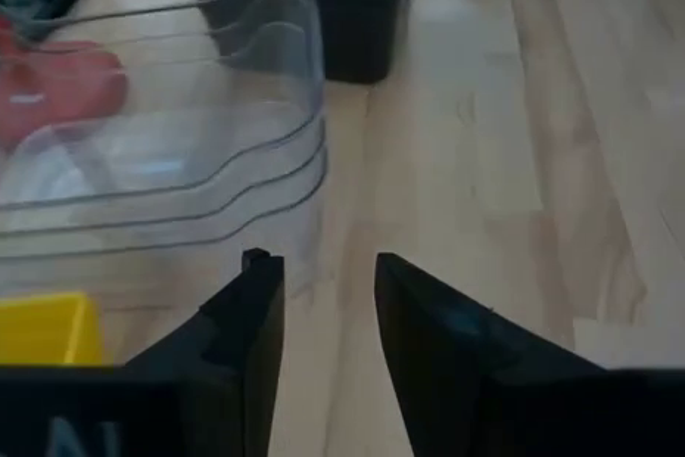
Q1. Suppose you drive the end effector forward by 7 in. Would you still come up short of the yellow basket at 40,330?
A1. nope

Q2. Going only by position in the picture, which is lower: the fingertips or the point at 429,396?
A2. the point at 429,396

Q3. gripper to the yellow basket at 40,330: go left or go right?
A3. left

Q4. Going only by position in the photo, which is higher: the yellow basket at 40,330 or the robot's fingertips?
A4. the robot's fingertips

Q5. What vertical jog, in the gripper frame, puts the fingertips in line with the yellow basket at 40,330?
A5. down 4.0 in

